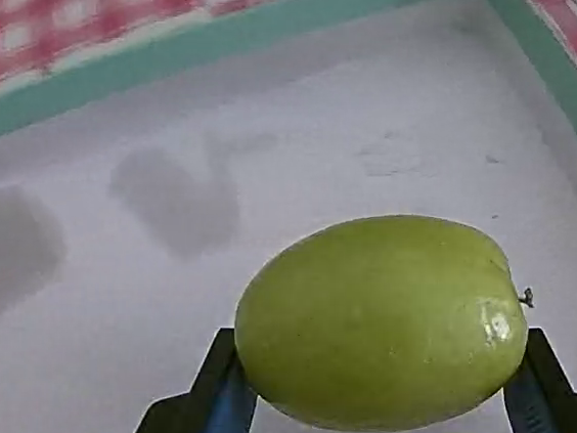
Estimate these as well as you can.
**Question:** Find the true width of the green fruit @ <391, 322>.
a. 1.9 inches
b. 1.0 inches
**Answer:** a. 1.9 inches

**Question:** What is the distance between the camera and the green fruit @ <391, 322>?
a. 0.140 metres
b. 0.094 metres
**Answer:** b. 0.094 metres

